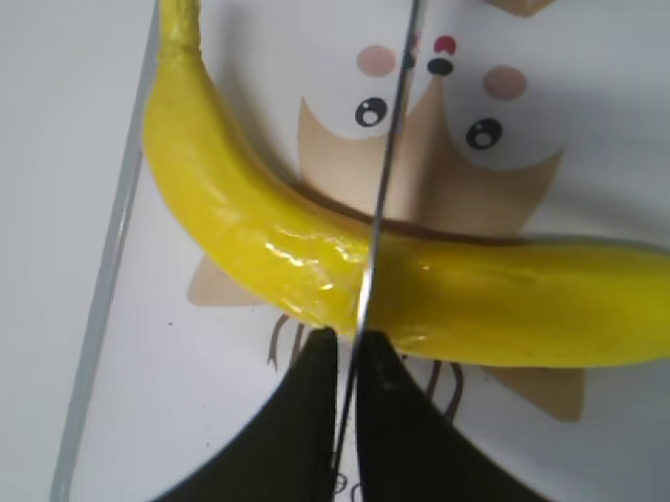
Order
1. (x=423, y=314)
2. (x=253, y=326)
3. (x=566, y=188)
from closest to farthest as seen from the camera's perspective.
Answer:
(x=423, y=314) → (x=566, y=188) → (x=253, y=326)

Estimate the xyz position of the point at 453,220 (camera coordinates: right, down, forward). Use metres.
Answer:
(0.034, -0.005, 0.152)

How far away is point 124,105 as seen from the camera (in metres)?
0.179

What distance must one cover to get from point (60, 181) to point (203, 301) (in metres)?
0.071

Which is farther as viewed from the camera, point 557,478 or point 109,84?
point 109,84

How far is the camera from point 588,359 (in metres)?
0.120

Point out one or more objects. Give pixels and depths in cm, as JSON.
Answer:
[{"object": "thin blade", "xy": [388, 156], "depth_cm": 15.6}, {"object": "banana", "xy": [261, 230], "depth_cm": 13.4}]

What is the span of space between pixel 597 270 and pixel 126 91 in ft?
0.513

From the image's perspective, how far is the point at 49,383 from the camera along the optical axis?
193 mm

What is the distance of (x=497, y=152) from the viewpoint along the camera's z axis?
15.0 centimetres

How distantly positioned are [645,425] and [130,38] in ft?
0.663

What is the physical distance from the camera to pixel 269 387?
0.562 feet

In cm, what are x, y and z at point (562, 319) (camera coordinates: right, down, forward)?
(5.1, 1.9, 11.8)

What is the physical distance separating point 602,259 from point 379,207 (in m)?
0.061

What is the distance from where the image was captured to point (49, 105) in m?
0.189

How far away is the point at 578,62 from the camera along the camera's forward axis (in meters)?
0.146

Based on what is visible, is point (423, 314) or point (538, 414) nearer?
point (423, 314)

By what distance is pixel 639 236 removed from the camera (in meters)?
0.144
